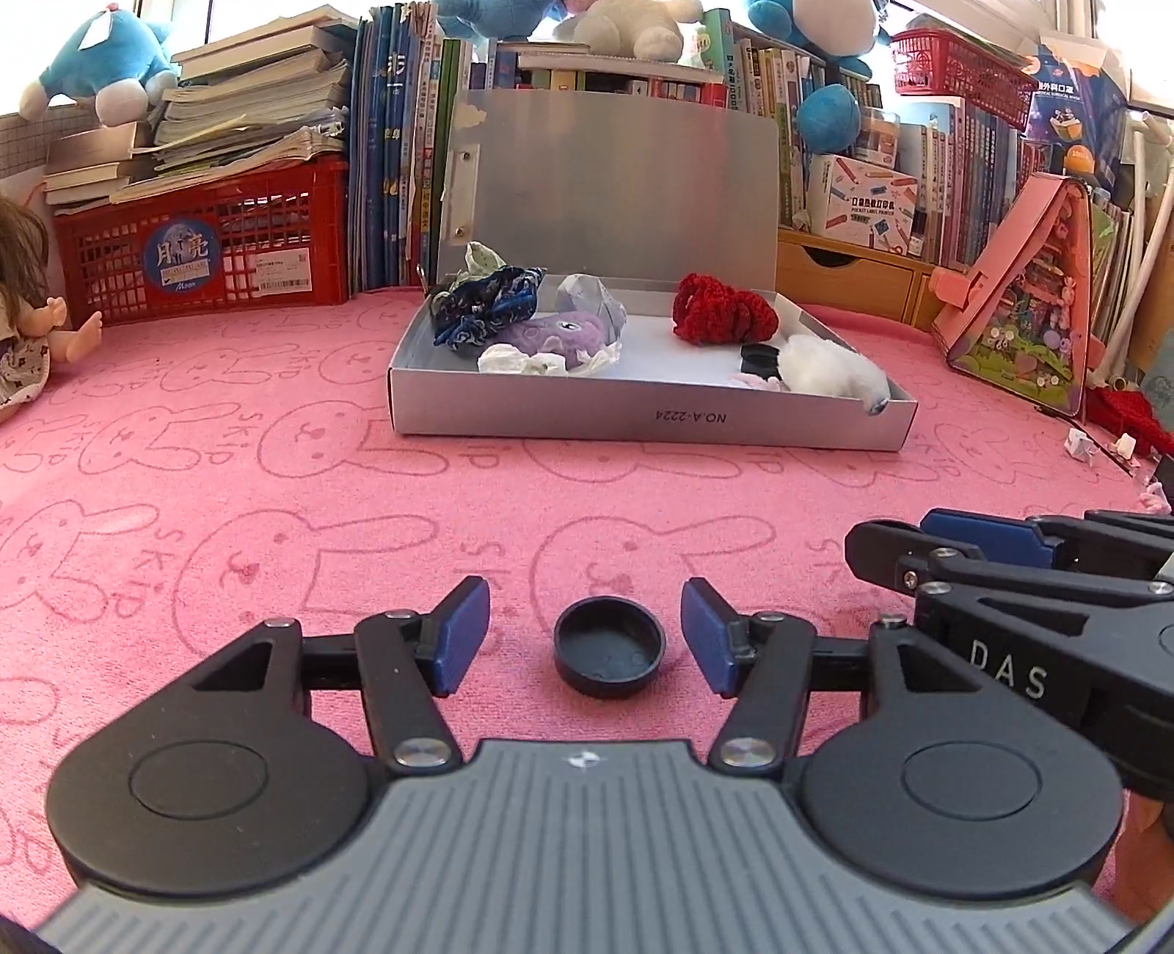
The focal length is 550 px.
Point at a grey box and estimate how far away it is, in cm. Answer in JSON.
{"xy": [637, 194], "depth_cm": 46.9}
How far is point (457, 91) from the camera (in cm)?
42.2
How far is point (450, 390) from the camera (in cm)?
25.2
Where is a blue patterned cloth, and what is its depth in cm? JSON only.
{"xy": [478, 306], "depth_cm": 29.2}
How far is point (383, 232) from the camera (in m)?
0.468
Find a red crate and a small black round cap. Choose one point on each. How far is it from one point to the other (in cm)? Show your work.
Red crate: at (258, 240), depth ~ 42.6 cm
Small black round cap: at (609, 643), depth ~ 16.4 cm
Difference in the image plane ~ 41.7 cm
Depth difference = 42.6 - 16.4 = 26.2 cm
Distance = sqrt(difference in the image plane**2 + depth difference**2) = sqrt(41.7**2 + 26.2**2) = 49.2 cm
